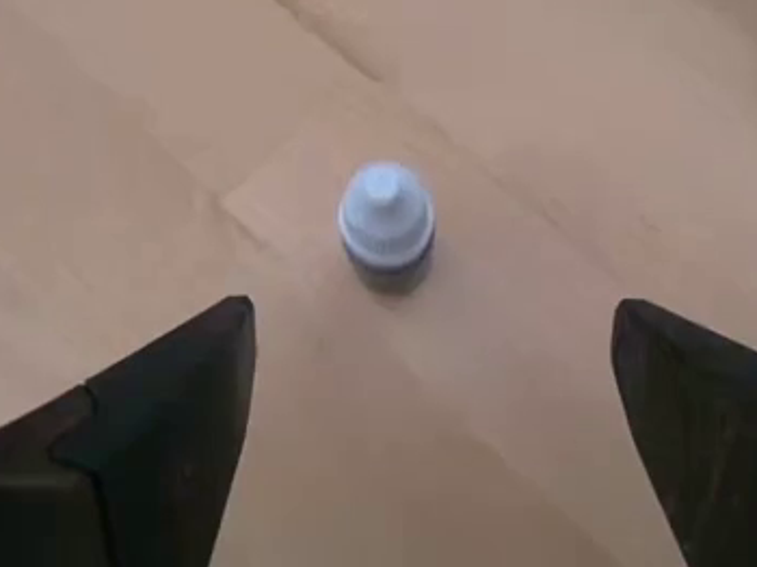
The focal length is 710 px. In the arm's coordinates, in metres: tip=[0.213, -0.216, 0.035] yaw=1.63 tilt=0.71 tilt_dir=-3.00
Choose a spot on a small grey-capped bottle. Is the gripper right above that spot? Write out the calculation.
Small grey-capped bottle: pixel (383, 208)
Where the gripper would land: (429, 393)
Error right in the picture ≈ -0.007 m
Error up in the picture ≈ 0.026 m
Picture right, in the arm's axes = (cos(yaw), sin(yaw)) = (cos(1.63), sin(1.63)) = (-0.059, 0.998)
Picture up, in the arm's axes = (-sin(yaw), cos(yaw)) = (-0.998, -0.059)
Move = error right × picture right + error up × picture up = -0.007 × (-0.059, 0.998) + 0.026 × (-0.998, -0.059) = (-0.026, -0.009) m
New position = tip + move = (0.213, -0.216) + (-0.026, -0.009) = (0.187, -0.225) m
Distance to move = √((-0.026)² + (-0.009)²) = 0.028 m
Lined up (within 0.02 m)? 0.028 ≥ 0.02, so no
